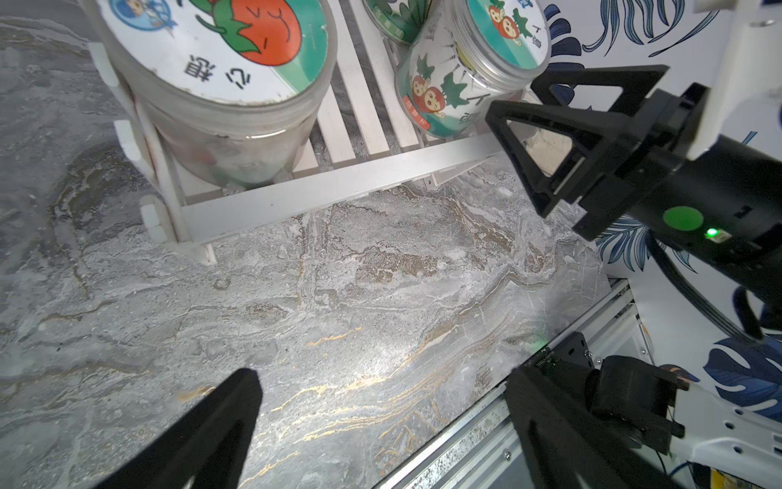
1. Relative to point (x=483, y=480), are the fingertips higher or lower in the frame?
In the frame, the fingertips appear higher than point (x=483, y=480).
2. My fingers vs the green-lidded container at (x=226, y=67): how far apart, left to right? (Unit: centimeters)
About 5.7 centimetres left.
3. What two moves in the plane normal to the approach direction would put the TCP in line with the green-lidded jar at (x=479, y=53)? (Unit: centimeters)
Adjust 5.9 centimetres right and 10.3 centimetres up.
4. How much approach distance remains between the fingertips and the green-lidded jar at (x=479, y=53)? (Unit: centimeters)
13.8 centimetres ahead.
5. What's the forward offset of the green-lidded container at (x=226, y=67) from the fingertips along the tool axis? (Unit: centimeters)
It's 4.9 centimetres.
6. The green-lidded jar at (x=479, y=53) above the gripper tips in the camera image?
Yes.
